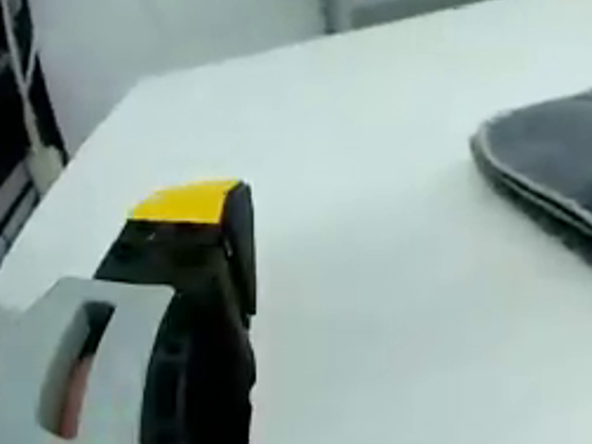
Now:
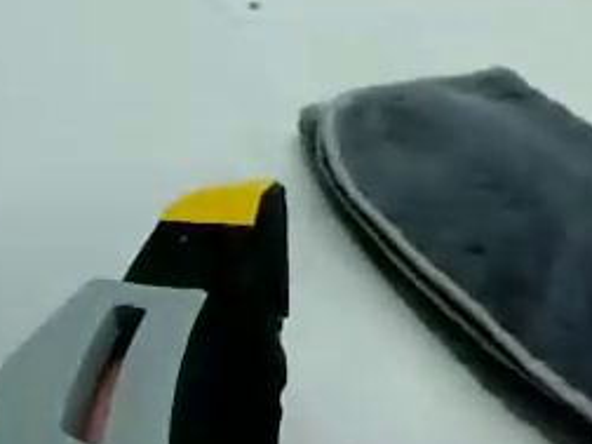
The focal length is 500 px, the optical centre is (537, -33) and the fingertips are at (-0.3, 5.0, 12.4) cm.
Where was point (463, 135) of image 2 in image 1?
[583, 121]
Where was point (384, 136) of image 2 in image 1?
[522, 133]
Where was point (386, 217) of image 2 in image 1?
[524, 175]
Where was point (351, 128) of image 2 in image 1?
[498, 133]
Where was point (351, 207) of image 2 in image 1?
[500, 176]
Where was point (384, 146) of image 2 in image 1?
[522, 139]
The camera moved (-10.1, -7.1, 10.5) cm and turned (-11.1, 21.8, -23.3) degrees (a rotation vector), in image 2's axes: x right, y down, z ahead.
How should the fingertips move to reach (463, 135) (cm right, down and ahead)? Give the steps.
In image 1: (583, 121)
Lens distortion: small
With the camera's turn undone = (583, 121) rotated by (11.1, -21.8, 23.3) degrees = (348, -7)
Parallax in y = -7 - 135 = -142 px
Pixels from centre = -7 - (-33) = 26 px
Depth = (focal length * move down - pixels from centre * move ahead) / parallax = (500 * (-7.1) - 26 * 10.5) / (-142) = (-3550 - 273) / (-142) = -3823 / (-142) = 26.9 cm
Right of the camera ~ -4.2 cm
Down from the camera ~ 9.5 cm
From the fingertips = (right, down, depth) - fingertips = (-4.2, 9.5, 26.9) - (-0.3, 5.0, 12.4) = (-3.9, 4.5, 14.5) cm
Would the fingertips close on that exact spot? no
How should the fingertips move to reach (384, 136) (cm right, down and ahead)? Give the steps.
In image 1: (522, 133)
Lens distortion: significant, but it mostly cancels in the depth
With the camera's turn undone = (522, 133) rotated by (11.1, -21.8, 23.3) degrees = (278, -16)
Parallax in y = -16 - 136 = -152 px
Pixels from centre = -16 - (-33) = 17 px
Depth = (focal length * move down - pixels from centre * move ahead) / parallax = (500 * (-7.1) - 17 * 10.5) / (-152) = (-3550 - 178.5) / (-152) = -3728.5 / (-152) = 24.5 cm
Right of the camera ~ -8.1 cm
Down from the camera ~ 9.0 cm
From the fingertips = (right, down, depth) - fingertips = (-8.1, 9.0, 24.5) - (-0.3, 5.0, 12.4) = (-7.8, 4.0, 12.1) cm
Would the fingertips close on that exact spot? no
